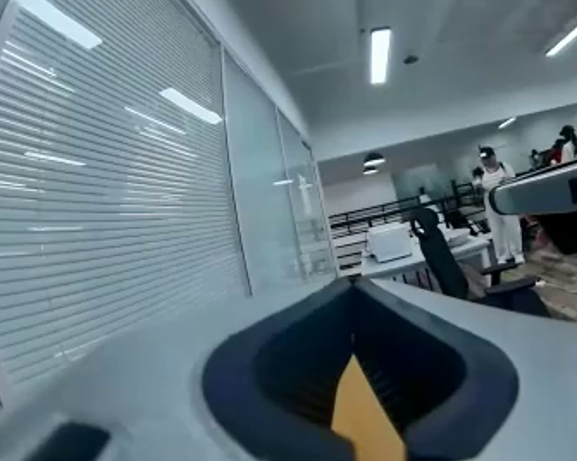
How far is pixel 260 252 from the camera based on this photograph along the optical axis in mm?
1616

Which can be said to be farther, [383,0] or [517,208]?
[383,0]

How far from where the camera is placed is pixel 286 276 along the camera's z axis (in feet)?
6.544

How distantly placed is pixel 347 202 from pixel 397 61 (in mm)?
2945

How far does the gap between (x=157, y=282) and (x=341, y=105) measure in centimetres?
427.7

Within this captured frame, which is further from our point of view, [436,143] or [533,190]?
[436,143]

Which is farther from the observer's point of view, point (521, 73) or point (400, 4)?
point (521, 73)

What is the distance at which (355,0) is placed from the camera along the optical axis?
211.1cm

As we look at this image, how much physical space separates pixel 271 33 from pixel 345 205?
3.566 metres

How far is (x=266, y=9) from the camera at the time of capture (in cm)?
220.0

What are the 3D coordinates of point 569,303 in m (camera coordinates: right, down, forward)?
(2.201, 0.807, 1.451)

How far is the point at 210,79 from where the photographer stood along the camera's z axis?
49.04 inches

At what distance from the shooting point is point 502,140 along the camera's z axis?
407.3 centimetres

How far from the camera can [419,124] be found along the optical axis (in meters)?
3.909

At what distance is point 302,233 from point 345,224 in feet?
8.581

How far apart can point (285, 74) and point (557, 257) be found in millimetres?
4206

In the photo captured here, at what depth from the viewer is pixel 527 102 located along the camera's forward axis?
10.438ft

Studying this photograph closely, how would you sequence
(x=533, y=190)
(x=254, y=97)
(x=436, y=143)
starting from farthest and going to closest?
(x=436, y=143) → (x=254, y=97) → (x=533, y=190)

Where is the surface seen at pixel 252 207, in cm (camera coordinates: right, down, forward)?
(-21.9, -13.6, 160.3)

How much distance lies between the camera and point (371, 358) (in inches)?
3.98

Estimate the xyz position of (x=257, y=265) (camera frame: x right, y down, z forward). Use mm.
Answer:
(-175, 201, 1541)

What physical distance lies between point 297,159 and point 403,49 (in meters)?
2.668

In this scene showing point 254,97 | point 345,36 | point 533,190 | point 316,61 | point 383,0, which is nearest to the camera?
point 533,190
